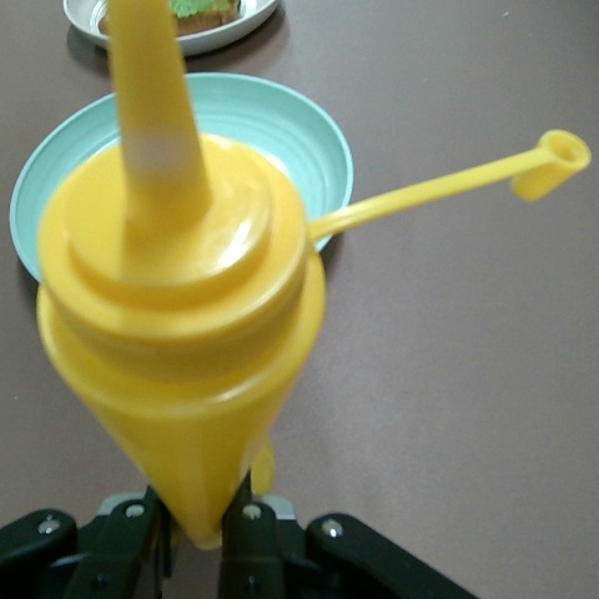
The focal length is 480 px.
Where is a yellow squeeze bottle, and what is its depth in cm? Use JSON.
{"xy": [182, 293], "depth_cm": 6.3}
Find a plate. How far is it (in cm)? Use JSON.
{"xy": [260, 112], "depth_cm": 32.4}
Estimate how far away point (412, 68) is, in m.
0.361
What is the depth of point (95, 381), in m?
0.069
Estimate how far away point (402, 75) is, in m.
0.357
